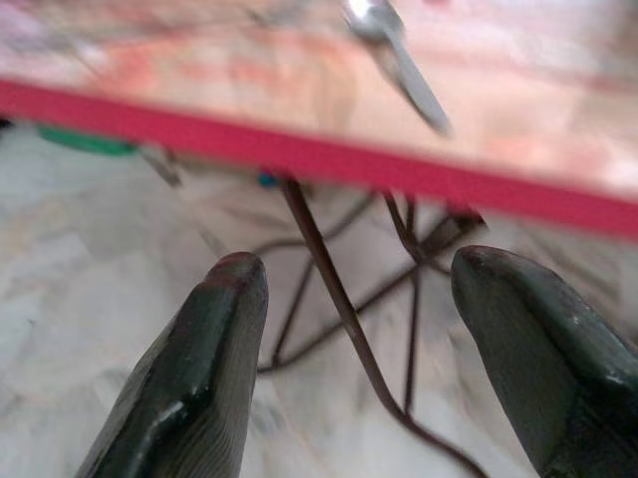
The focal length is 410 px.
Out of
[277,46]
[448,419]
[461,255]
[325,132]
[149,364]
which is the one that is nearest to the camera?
[149,364]

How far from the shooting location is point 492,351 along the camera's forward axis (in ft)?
0.280

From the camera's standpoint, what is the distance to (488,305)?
0.085 meters

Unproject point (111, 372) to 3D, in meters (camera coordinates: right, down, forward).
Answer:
(-0.432, 0.292, 0.847)

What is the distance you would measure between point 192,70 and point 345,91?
7.9 centimetres

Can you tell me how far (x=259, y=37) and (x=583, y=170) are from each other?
0.583 ft

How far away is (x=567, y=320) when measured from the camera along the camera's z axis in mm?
64

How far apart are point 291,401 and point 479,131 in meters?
0.764

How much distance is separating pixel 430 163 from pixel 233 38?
0.137 meters

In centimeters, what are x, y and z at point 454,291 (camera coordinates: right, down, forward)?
(3.6, 1.5, 10.5)

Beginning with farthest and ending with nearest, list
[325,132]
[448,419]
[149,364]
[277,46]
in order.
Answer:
[448,419], [277,46], [325,132], [149,364]

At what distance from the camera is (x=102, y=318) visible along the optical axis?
91.7 cm

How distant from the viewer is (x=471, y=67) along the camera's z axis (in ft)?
0.674

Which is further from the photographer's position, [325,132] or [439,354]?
[439,354]

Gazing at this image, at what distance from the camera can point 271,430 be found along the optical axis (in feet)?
2.566

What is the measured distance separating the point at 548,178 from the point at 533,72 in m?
0.077

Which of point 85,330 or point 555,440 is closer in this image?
point 555,440

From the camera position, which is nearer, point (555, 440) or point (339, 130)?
point (555, 440)

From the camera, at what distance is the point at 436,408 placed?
0.828 metres

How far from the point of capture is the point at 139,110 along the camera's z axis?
0.615 ft

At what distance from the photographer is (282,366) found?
87.0 cm

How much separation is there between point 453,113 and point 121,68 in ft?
0.541

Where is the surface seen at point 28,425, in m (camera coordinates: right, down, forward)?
(-0.558, 0.372, 0.784)
